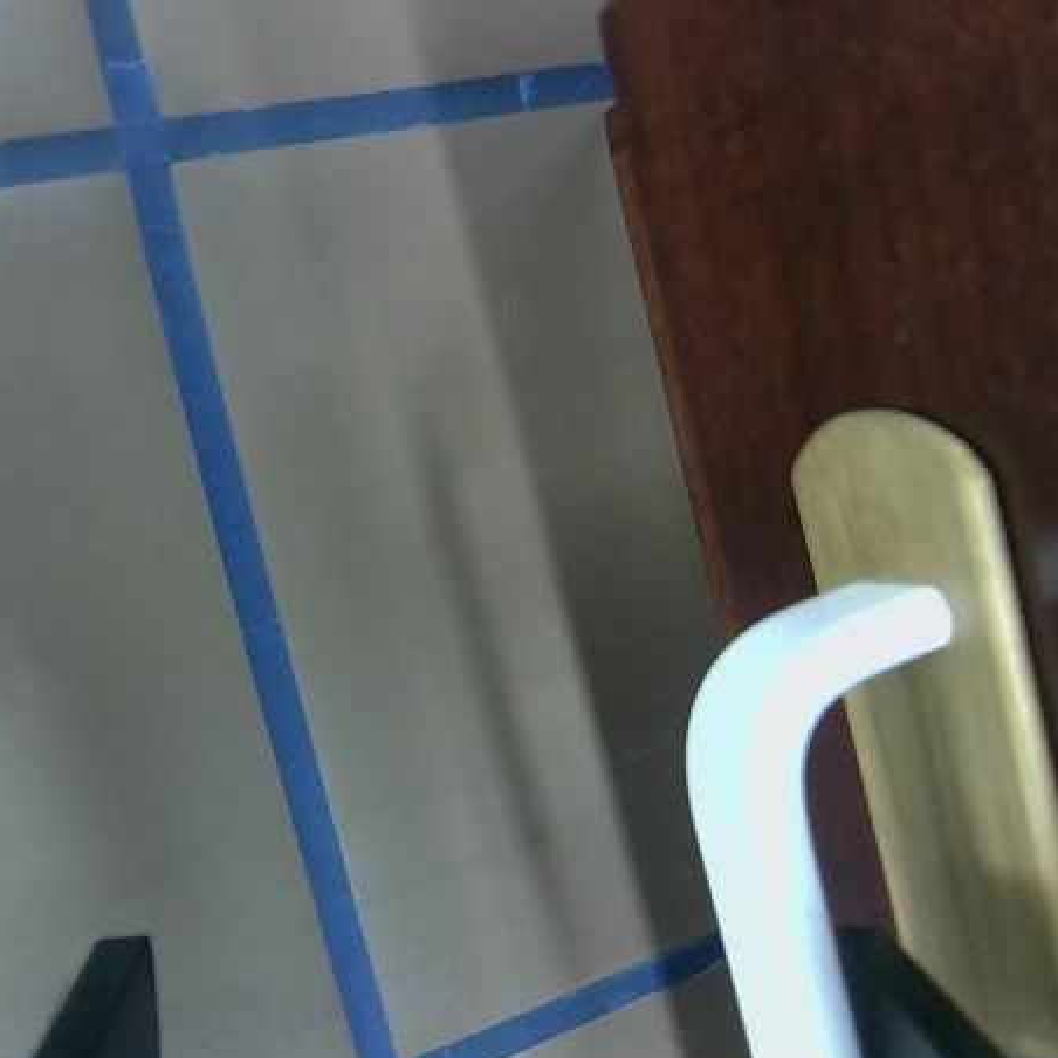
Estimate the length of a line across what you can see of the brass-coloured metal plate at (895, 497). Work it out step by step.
Real size ≈ 9.0 cm
Opposite edges: (876, 410), (1024, 1053)
Size in the image = √((1024 − 876)² + (1053 − 410)²) = 660 px
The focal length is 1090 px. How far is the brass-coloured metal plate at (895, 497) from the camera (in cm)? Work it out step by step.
Depth = focal length × real size / size in the image = 1090 × 9.0 / 660 = 14.9 cm
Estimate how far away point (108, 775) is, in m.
0.254
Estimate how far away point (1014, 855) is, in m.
0.144
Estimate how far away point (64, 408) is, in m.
0.247
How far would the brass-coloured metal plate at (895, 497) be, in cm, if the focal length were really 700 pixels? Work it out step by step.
Depth = focal length × real size / size in the image = 700 × 9.0 / 660 = 9.5 cm
